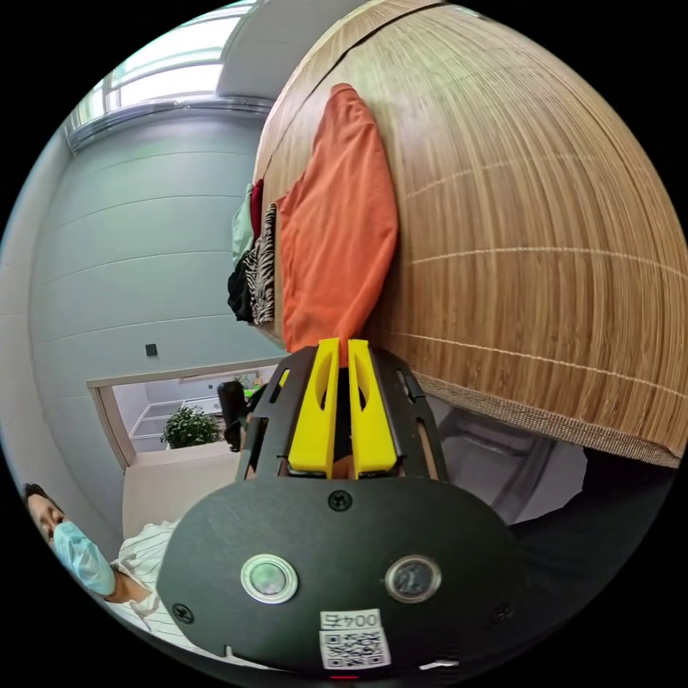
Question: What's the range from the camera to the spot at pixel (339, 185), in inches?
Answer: 7.9 inches

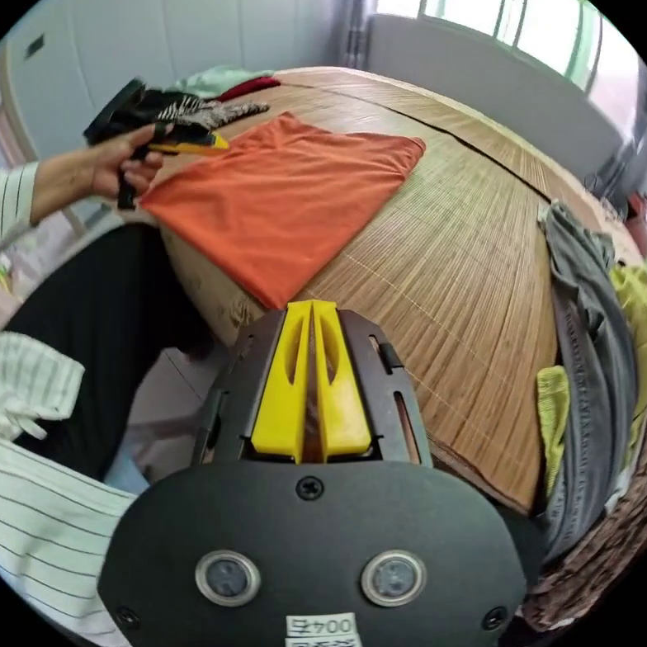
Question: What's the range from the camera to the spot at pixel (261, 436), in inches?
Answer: 2.4 inches

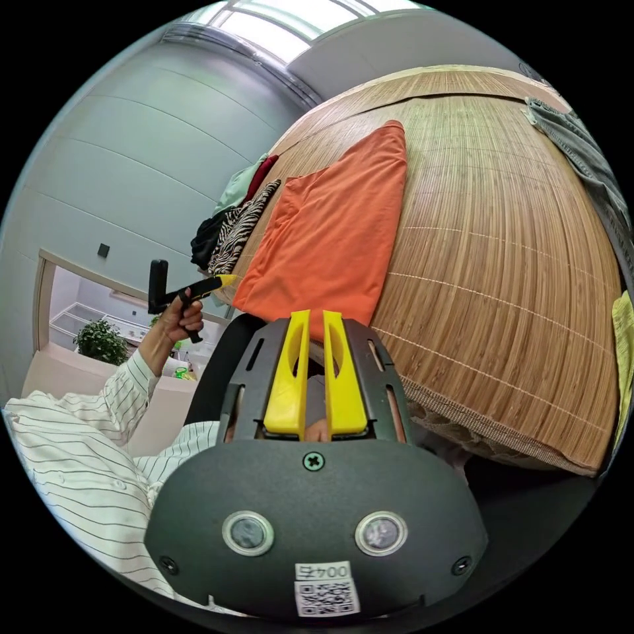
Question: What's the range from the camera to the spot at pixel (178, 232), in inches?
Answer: 44.2 inches

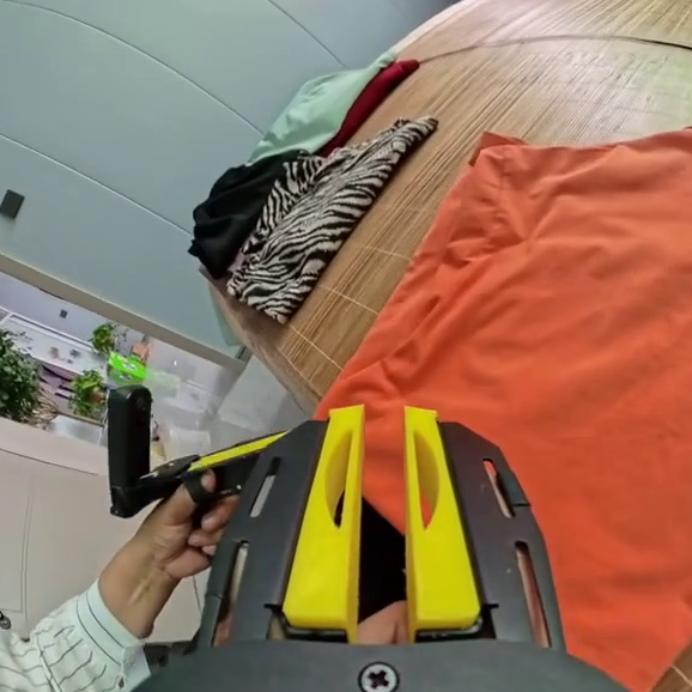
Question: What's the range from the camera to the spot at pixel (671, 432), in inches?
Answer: 4.4 inches

